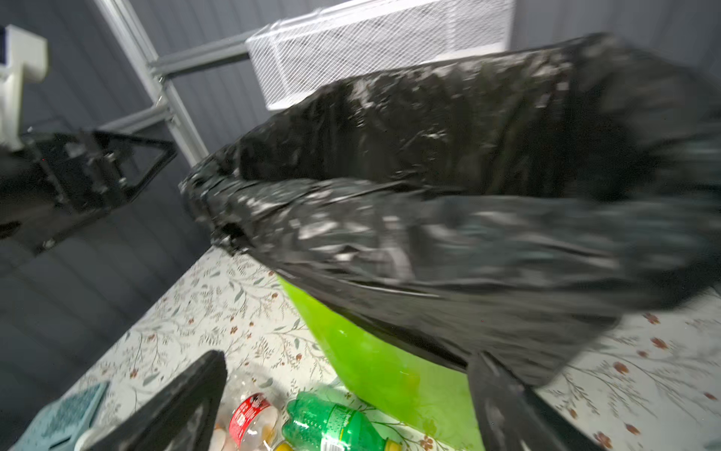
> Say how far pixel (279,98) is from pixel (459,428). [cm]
51.4
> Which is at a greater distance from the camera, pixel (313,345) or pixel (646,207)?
pixel (313,345)
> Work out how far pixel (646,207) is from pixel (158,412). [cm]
15.0
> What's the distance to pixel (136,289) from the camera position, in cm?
68.5
